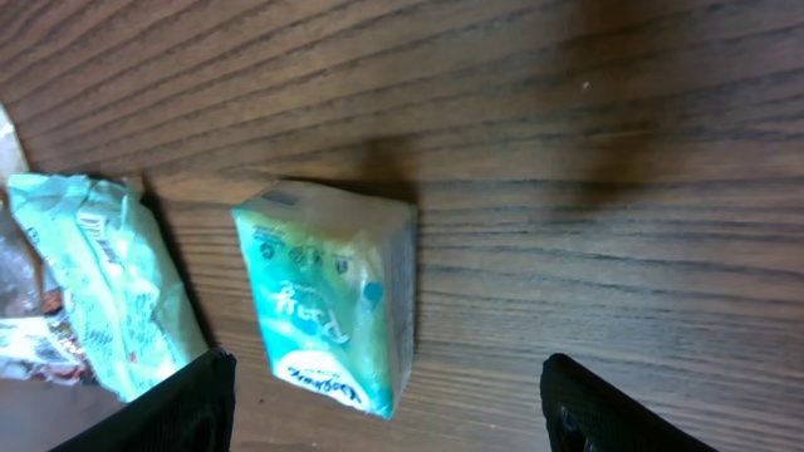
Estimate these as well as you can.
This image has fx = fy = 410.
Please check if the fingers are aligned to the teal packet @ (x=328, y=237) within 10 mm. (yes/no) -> no
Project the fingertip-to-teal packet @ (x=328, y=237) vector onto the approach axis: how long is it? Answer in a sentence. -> The forward offset of the teal packet @ (x=328, y=237) from the gripper's fingertips along the approach axis is 26 mm.
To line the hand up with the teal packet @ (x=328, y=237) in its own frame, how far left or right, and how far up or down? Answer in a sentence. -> The alignment correction needed for the teal packet @ (x=328, y=237) in the gripper's frame is 19 mm left and 22 mm up.
